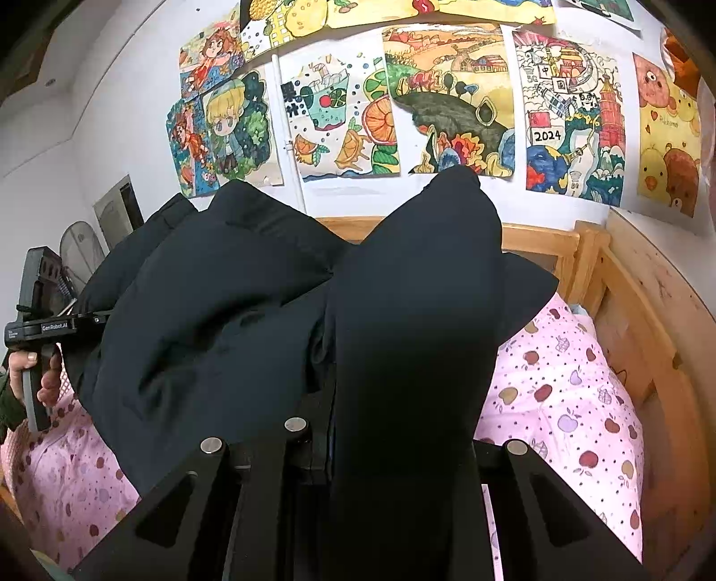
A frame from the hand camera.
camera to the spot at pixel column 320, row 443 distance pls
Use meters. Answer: about 0.076 m
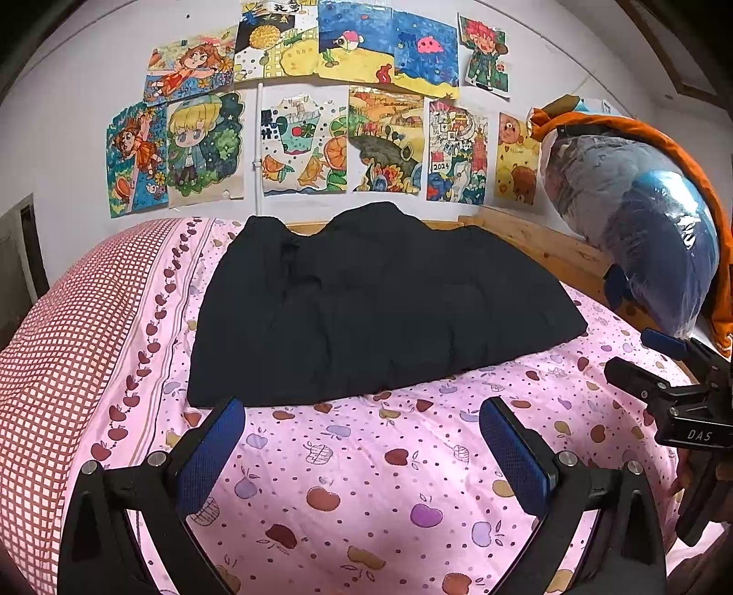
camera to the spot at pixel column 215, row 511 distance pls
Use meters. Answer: about 0.123 m
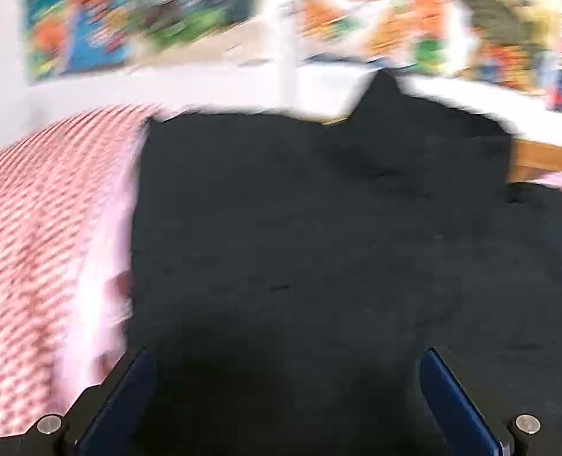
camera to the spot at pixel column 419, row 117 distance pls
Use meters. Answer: about 0.352 m
